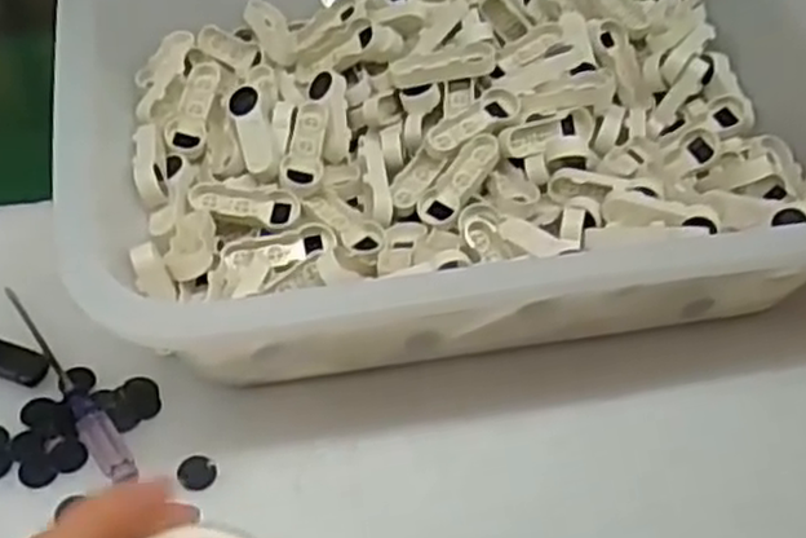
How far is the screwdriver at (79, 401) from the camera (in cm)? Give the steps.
Edges: (5, 289), (132, 480)
Real size across the line of sight ≈ 9.6 cm
Apparent size = √((132 − 5)² + (480 − 289)²) = 229 px
Focal length ≈ 930 px
Depth = focal length × real size / apparent size = 930 × 9.6 / 229 = 39.0 cm
